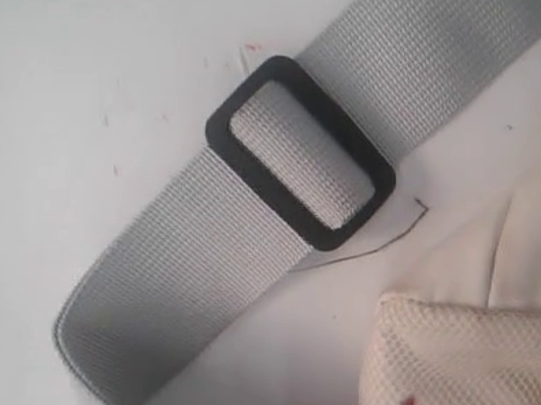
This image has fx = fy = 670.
(1) How wide should I open the fingers to get around the black buckle in cm?
Solution: About 3.0 centimetres
(2) Along its longest axis, how long is the black buckle in cm?
Solution: About 4.5 centimetres
(3) What's the distance from my viewpoint to the wide grey webbing strap in cm?
Solution: About 17.0 centimetres
(4) Give me the depth of the black buckle. [cm]
Solution: About 16.6 centimetres
